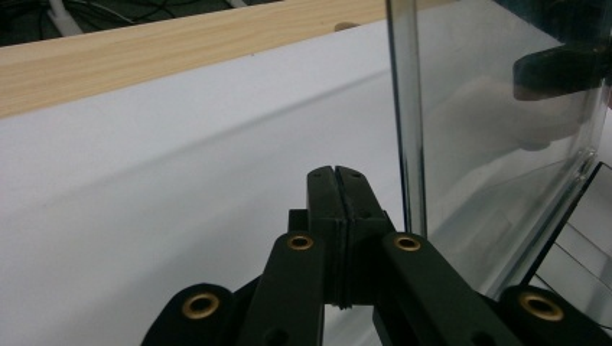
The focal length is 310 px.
(1) depth of the spot at (264, 26)
(Unit: inches) Round it. Just the number.
Solution: 12
(2) The spot at (344, 315) is how far from the camera? (Unit: inches) Round it. Just the number.
Solution: 6
(3) How far does the camera sit from the spot at (412, 254)? (Unit: inches) Round it. Just the number.
Solution: 3
